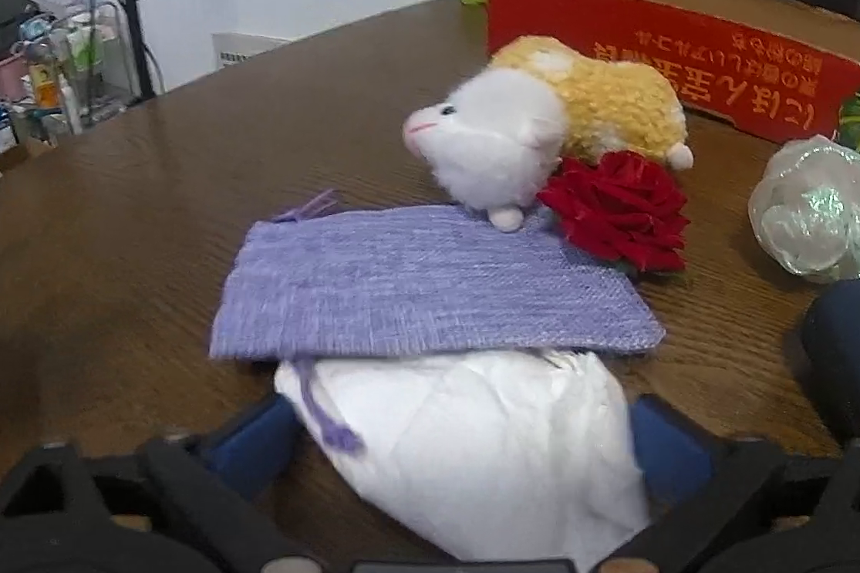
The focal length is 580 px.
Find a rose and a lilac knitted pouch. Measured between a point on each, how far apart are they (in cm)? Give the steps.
Rose: pixel (621, 210), depth: about 19.6 cm
Lilac knitted pouch: pixel (422, 288), depth: about 19.7 cm
Difference across the image: about 7.5 cm
Depth difference = 19.7 - 19.6 = 0.1 cm
Straight-line distance = sqrt(difference across the image^2 + depth difference^2) = sqrt(7.5^2 + 0.1^2) = 7.5 cm
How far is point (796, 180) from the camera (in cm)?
18.6
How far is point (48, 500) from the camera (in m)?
0.068
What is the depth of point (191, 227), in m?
0.246
